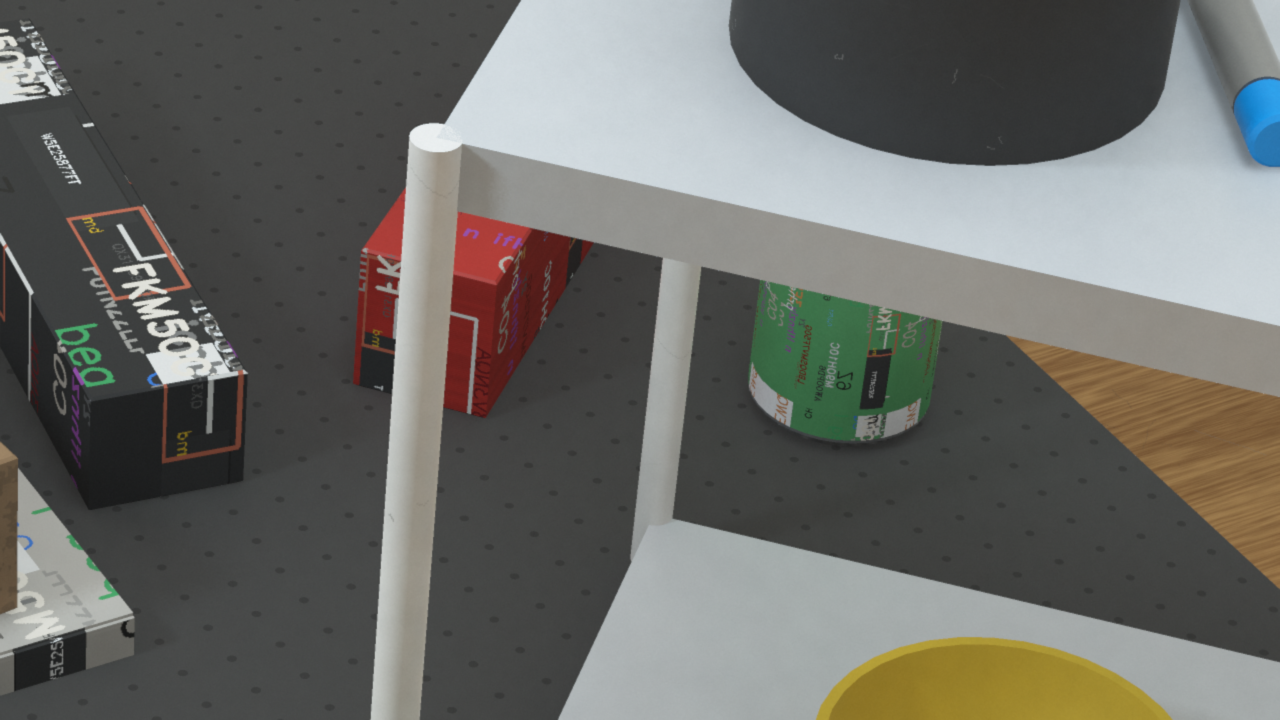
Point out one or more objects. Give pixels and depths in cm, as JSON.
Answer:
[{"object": "box", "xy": [103, 304], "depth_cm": 117.5}]

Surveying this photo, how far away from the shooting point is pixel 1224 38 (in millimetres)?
844

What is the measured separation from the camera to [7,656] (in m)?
1.09

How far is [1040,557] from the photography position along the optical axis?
1.18 meters

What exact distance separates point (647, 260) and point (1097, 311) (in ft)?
1.66

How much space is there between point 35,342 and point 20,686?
0.12 m

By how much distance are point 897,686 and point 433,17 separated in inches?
15.79

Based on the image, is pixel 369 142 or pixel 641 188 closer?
pixel 641 188

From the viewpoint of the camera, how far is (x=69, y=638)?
3.596 feet

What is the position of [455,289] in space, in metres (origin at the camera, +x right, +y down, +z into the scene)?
(-0.052, -0.020, 1.190)

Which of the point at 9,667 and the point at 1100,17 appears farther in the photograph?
the point at 9,667

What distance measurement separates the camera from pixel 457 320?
3.922 feet

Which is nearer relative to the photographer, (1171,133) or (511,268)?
(1171,133)

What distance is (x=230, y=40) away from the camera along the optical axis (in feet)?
4.49

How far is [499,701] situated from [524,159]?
33.1 centimetres

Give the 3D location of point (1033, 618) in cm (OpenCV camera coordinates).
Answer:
(10.5, 6.9, 113.3)

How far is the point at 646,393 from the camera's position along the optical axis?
1229mm

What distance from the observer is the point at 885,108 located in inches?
31.94
